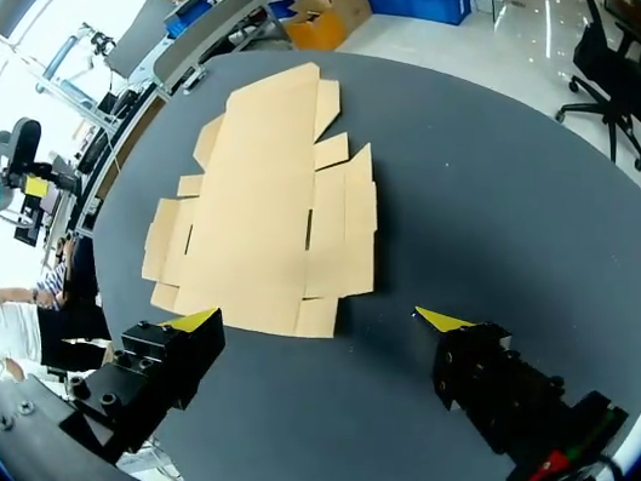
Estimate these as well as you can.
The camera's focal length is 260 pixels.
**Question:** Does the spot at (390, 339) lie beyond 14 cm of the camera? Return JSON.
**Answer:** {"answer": true}

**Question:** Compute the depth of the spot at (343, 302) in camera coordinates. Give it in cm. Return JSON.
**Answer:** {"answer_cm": 22.6}

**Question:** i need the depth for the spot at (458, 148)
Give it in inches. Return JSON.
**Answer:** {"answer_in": 8.7}

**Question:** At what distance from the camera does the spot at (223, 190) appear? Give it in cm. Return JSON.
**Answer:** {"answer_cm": 33.6}

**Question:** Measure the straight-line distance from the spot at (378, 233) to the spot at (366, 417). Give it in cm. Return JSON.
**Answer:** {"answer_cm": 17.0}

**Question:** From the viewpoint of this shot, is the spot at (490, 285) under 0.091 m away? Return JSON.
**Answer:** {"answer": false}

